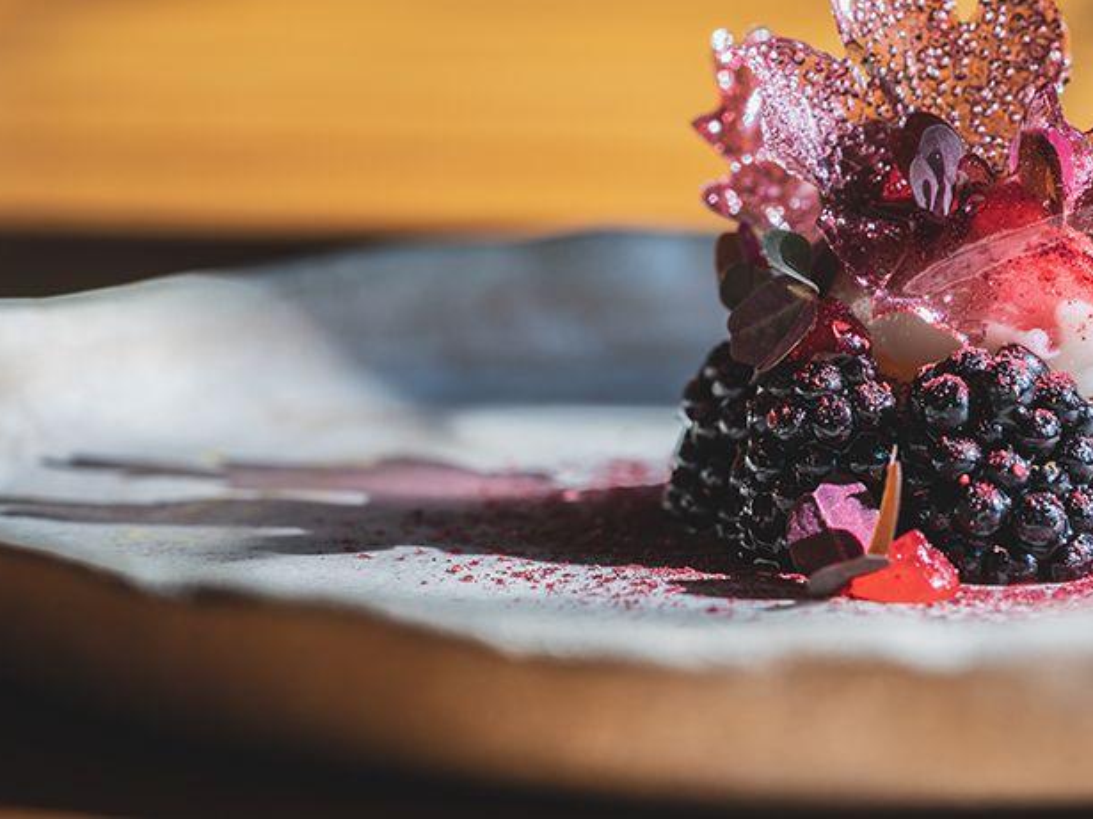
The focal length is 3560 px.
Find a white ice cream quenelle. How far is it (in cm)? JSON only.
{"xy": [1021, 313], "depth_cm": 37.1}
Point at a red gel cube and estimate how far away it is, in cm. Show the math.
Position in the image: (909, 574)
Opposite edges: (846, 587), (953, 565)
Apparent size = sqrt((953 - 846)**2 + (587 - 565)**2) = 109 px
Actual size ~ 1.1 cm
Depth = focal length * actual size / apparent size = 3560 * 1.1 / 109 = 35.9 cm
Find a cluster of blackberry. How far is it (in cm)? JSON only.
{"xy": [969, 455], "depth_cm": 36.0}
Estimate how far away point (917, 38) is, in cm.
38.3
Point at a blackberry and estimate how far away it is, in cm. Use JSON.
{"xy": [1012, 469], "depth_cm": 36.0}
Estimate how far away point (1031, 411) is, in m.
0.362
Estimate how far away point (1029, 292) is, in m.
0.372
